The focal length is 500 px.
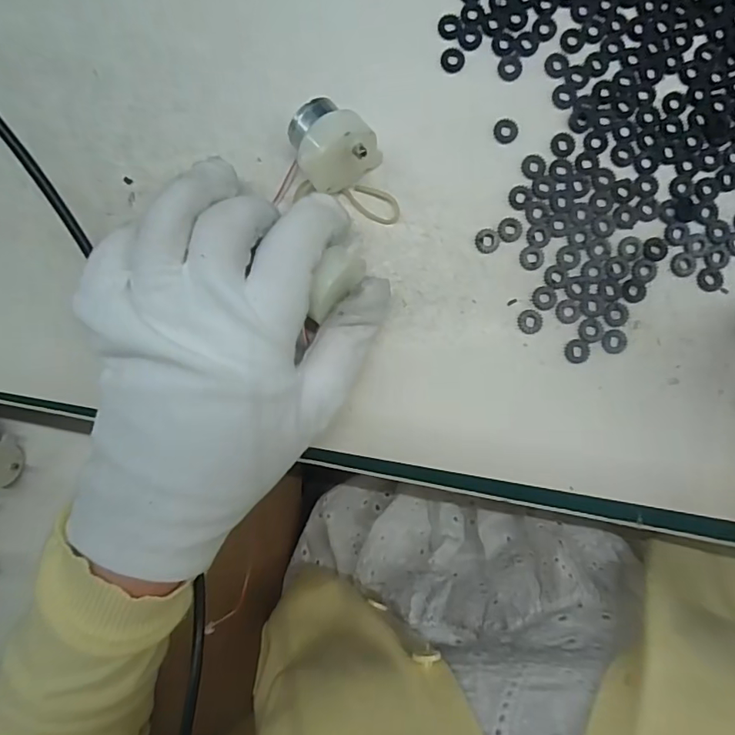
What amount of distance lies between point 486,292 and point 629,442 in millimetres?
92

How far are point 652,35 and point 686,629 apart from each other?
0.264m

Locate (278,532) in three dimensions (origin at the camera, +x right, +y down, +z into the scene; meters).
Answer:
(-0.069, 0.128, 0.390)

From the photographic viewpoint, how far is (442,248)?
0.738 feet

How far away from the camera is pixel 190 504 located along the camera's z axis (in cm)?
18.0

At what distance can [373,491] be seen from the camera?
0.390 m

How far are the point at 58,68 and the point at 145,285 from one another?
0.415ft

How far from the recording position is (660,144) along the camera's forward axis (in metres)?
0.224

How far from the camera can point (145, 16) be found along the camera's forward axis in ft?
0.697

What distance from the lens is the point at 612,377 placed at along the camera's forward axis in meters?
0.229

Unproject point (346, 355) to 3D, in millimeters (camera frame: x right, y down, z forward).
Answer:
(-9, -5, 202)

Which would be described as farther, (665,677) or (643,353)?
(643,353)

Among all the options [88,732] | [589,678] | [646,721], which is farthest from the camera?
[88,732]

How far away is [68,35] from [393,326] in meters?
0.198

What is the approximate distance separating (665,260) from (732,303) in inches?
1.37

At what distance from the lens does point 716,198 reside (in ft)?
0.744

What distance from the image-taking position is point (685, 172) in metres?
0.226

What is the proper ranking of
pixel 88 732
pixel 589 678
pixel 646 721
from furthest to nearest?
pixel 88 732 → pixel 589 678 → pixel 646 721

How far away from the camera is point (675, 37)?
223 mm

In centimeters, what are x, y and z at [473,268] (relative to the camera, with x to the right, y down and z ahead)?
(4.7, -4.5, 22.6)

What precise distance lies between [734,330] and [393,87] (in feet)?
0.610

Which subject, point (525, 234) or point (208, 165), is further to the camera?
point (525, 234)
